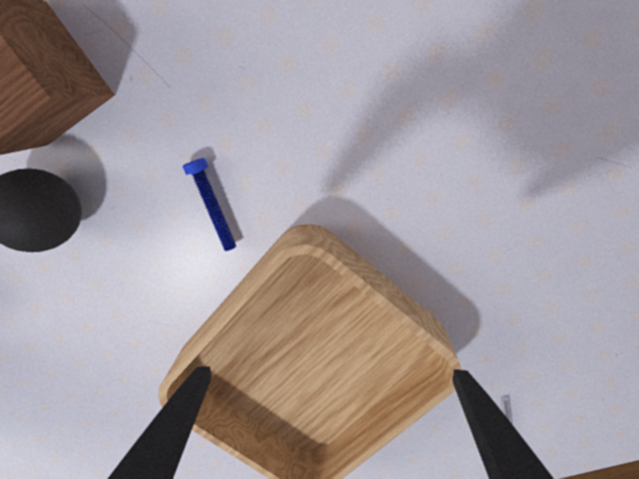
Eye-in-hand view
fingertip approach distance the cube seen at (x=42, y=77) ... 5 centimeters
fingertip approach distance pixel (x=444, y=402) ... 9 centimeters
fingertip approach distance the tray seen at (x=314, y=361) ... 9 centimeters
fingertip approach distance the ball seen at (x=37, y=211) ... 6 centimeters
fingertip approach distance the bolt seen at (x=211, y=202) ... 8 centimeters
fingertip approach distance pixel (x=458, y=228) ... 9 centimeters
